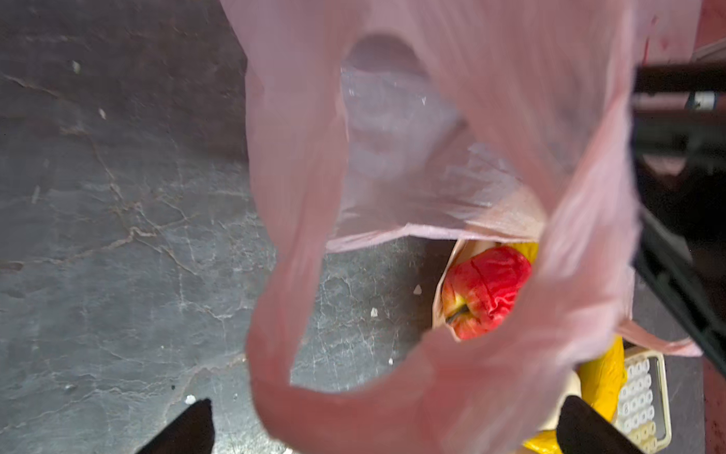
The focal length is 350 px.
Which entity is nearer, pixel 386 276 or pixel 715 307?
pixel 715 307

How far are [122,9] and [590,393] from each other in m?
0.47

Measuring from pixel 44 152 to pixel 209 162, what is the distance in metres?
0.09

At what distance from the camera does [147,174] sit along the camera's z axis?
0.794 feet

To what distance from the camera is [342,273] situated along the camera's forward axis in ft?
0.97

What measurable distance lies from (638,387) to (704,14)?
2.042 ft

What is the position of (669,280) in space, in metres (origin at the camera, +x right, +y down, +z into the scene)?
(0.082, 0.013, 0.088)

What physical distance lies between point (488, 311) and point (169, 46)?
28.1cm

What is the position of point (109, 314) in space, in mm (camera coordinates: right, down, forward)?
(-156, 51, 230)

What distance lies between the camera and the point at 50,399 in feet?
0.71

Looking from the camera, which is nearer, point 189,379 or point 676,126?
point 676,126

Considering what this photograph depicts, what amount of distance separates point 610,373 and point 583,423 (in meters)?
0.31

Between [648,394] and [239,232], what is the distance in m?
0.54

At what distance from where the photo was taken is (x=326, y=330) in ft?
0.94

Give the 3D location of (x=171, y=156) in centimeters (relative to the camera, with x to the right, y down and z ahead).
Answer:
(-13.0, -4.6, 24.8)

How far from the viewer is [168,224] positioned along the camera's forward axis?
0.25m

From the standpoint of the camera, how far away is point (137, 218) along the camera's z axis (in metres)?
0.24

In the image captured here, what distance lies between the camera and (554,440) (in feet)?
0.98

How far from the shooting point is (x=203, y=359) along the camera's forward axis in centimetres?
24.9

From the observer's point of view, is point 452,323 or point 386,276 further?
point 386,276

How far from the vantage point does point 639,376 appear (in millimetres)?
435
